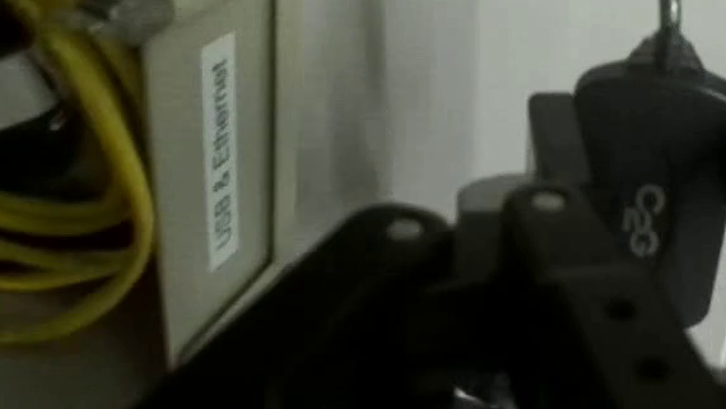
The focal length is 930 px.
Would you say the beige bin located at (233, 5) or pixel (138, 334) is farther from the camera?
Pixel (138, 334)
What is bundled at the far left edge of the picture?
Yellow cables
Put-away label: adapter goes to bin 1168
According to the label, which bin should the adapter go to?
Bin 1168
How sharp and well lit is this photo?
The photo is dim and somewhat blurry.
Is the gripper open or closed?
The gripper's fingers are nearly closed, gripping a grey object between their tips.
